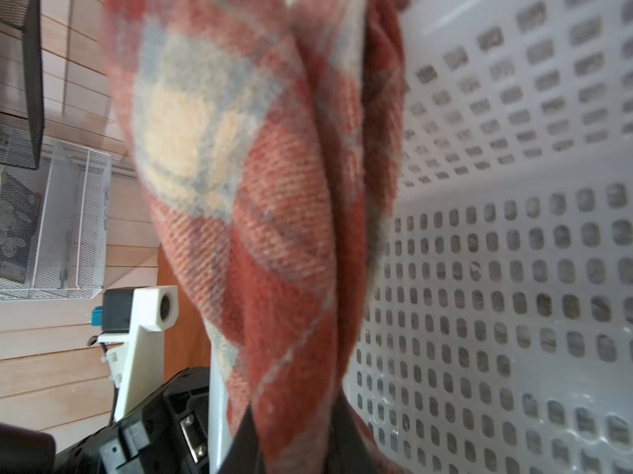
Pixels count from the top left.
what is distance of the plaid skirt at [262, 204] to the camera
Measure in millimeters. No need to be exact. Don't use digits.
Fifty-five millimetres.
Which is the far one, the surface at [123, 305] or the surface at [507, 445]?
The surface at [123, 305].
Please give distance of the surface at [151, 424] from the plaid skirt at [262, 204]. Measure in millimeters. No need to be exact. Don't use digits.
One hundred ninety-eight millimetres.
How far apart, point to point, are the surface at [79, 187] and the surface at [609, 329] in millimeters? No need to be exact. Don't use digits.
Eight hundred sixty-three millimetres.
What depth would a depth sensor at the camera report for the surface at [151, 424] in millimeters? No need to be exact. Don't use digits.
One hundred seventy-three millimetres.
From this vantage point, how far off is the surface at [515, 388] in millimeters? No need to be exact. Don't use digits.
One hundred fifty-six millimetres.
